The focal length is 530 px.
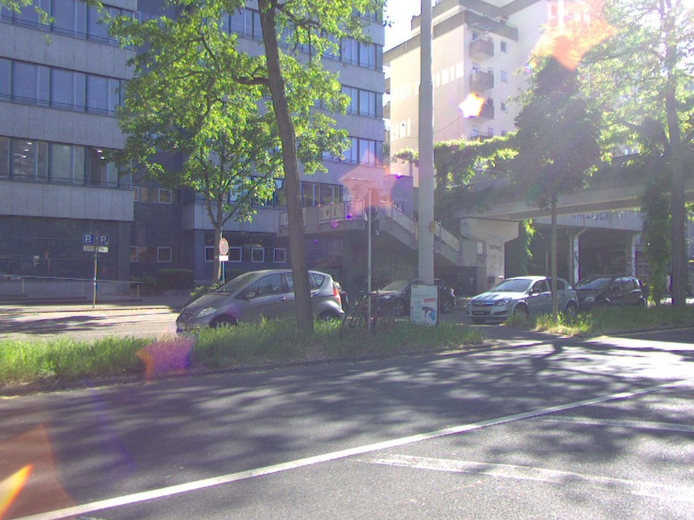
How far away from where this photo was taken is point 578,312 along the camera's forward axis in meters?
17.1

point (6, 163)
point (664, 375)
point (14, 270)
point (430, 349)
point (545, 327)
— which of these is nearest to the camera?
point (664, 375)

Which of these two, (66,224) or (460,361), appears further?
(66,224)

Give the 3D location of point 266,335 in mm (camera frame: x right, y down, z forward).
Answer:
(-1459, 1311, 9409)

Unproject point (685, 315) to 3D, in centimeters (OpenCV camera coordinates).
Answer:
(1020, 162, 1726)

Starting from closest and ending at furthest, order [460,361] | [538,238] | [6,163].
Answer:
[460,361] < [6,163] < [538,238]

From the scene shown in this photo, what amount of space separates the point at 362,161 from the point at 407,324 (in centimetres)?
3210

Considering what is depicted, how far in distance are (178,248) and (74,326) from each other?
2111 centimetres

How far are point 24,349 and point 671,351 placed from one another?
1110cm

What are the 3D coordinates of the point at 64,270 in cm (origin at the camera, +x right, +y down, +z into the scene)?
(-1472, 55, 2639)

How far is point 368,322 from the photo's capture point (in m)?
10.4

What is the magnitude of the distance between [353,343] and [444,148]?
75.6ft

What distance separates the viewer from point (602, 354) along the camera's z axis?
9.85m

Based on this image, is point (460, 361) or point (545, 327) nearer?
point (460, 361)

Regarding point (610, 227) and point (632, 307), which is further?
point (610, 227)

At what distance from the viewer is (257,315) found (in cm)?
1111

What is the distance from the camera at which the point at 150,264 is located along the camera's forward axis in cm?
3441

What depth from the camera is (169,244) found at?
35.2 metres

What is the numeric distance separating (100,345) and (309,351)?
339cm

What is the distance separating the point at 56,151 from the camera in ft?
85.8

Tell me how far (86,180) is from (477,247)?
2101cm

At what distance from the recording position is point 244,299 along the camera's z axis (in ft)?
36.5

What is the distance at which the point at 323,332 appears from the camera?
9.96 metres
